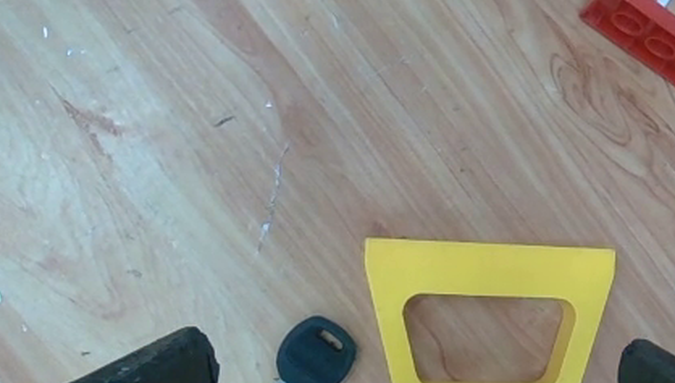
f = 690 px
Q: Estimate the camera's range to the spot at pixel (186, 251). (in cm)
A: 26.7 centimetres
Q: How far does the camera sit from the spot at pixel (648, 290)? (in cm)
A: 26.6 centimetres
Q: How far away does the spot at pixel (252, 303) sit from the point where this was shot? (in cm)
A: 26.6 centimetres
